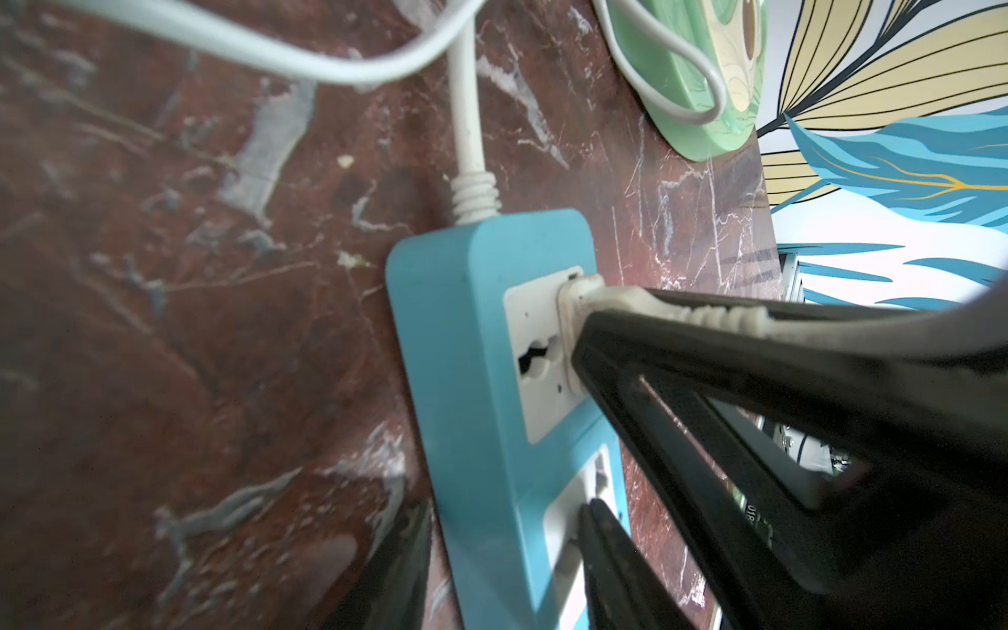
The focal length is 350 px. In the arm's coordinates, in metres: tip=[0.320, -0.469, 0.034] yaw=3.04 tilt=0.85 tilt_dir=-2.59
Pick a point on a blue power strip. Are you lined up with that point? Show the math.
Blue power strip: at (499, 478)
Going straight down, the gripper lands at: (502, 513)
Error right in the picture: about -0.011 m
Error up in the picture: about 0.015 m
Picture right, in the arm's axes = (cos(yaw), sin(yaw)) = (cos(3.04), sin(3.04)) = (-0.995, 0.101)
Picture up, in the arm's axes = (-sin(yaw), cos(yaw)) = (-0.101, -0.995)
Move = error right * picture right + error up * picture up = -0.011 * (-0.995, 0.101) + 0.015 * (-0.101, -0.995) = (0.009, -0.016) m
New position = tip + move = (0.320, -0.469) + (0.009, -0.016) = (0.329, -0.485) m
Length of the move = sqrt(0.009^2 + (-0.016)^2) = 0.018 m
Lined up (within 0.02 m)? 0.018 < 0.02, so yes
